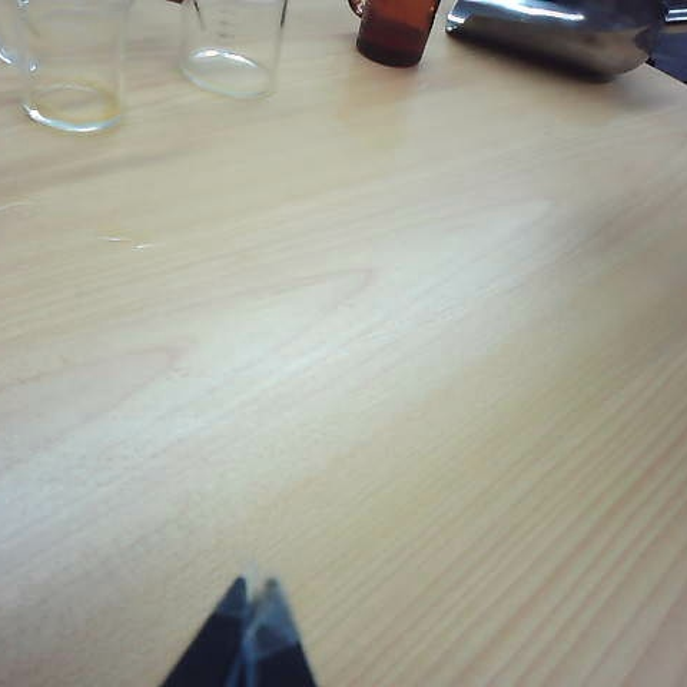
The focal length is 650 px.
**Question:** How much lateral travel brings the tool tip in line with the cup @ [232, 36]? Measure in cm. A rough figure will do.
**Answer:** About 5 centimeters left, I think.

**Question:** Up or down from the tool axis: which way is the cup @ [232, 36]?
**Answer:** Move up.

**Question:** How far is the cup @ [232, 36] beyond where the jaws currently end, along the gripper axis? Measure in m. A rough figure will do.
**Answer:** 0.39 meters.

